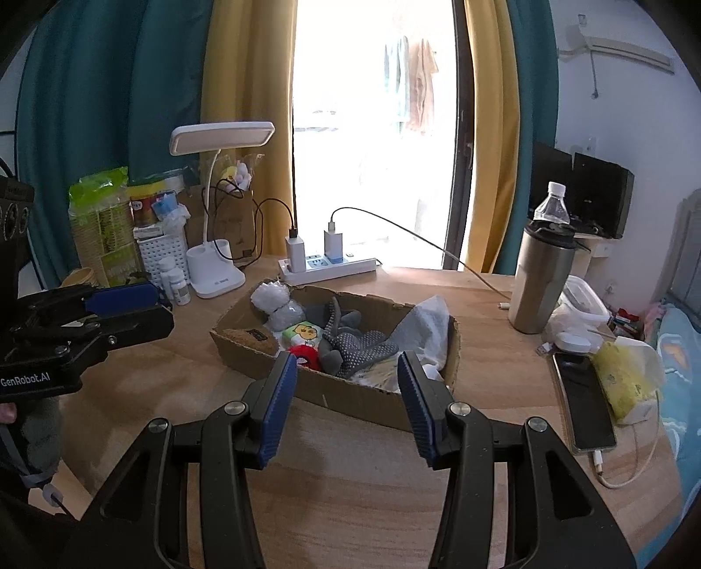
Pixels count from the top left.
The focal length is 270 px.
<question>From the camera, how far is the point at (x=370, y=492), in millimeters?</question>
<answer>Approximately 185 mm.</answer>
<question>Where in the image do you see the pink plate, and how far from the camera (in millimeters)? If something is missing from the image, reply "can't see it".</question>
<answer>can't see it</answer>
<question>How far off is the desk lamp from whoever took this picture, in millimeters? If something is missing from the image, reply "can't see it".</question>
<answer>Approximately 486 mm.</answer>
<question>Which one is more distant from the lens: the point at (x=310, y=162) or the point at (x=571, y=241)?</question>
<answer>The point at (x=310, y=162).</answer>
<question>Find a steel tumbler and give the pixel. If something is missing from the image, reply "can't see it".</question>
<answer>(x=540, y=280)</answer>
